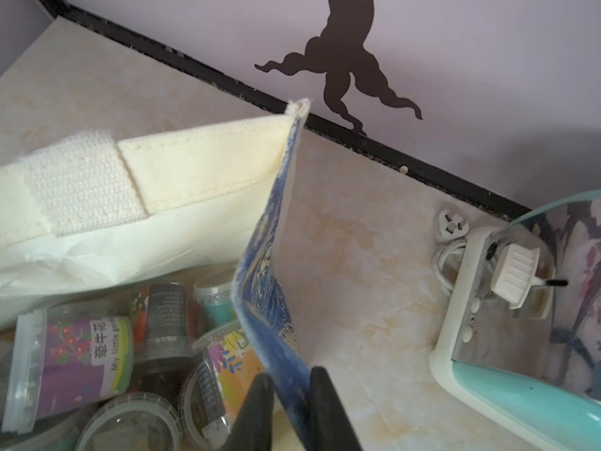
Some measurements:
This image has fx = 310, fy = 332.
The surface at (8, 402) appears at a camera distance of 198mm.
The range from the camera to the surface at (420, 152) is 432mm.
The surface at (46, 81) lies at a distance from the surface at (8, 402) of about 517mm.
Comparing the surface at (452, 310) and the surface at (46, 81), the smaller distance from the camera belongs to the surface at (452, 310).
